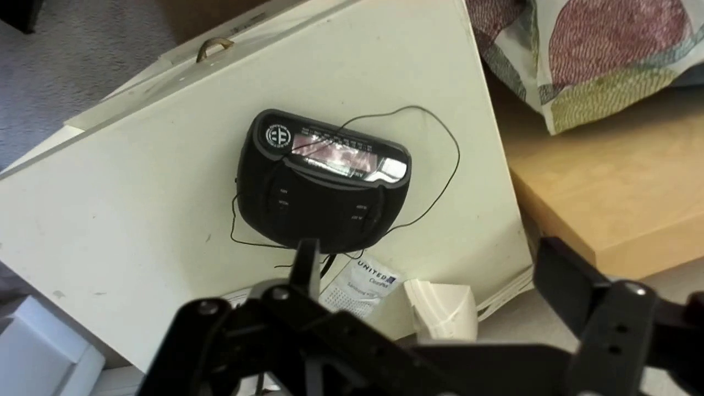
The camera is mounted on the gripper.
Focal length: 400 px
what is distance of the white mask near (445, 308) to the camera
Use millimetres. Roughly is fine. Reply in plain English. Depth: 406 millimeters.
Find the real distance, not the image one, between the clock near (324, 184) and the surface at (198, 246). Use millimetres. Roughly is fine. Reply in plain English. About 156 millimeters apart.
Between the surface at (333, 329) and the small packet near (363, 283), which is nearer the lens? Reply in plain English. The surface at (333, 329) is in front.
